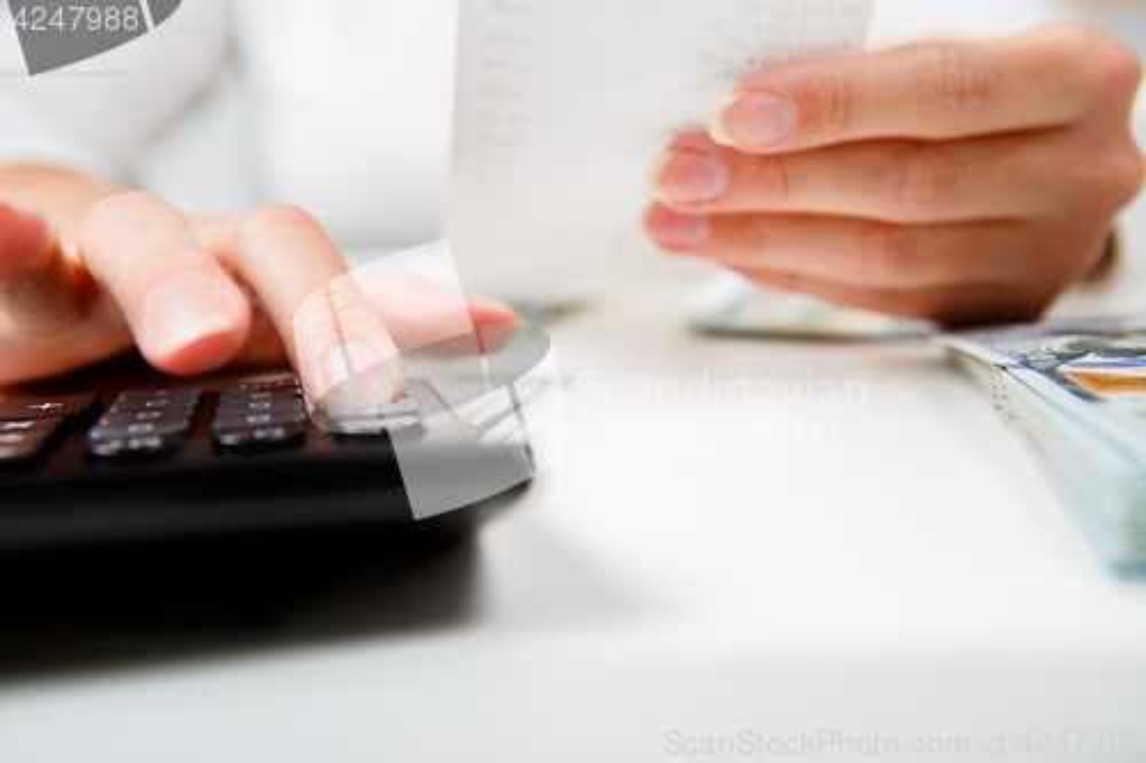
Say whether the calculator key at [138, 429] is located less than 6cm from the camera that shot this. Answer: No.
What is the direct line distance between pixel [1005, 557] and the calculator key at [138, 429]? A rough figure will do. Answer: 14cm.
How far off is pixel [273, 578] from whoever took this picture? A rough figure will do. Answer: 14cm.
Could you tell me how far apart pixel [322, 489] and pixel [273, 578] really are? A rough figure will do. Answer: 2cm.
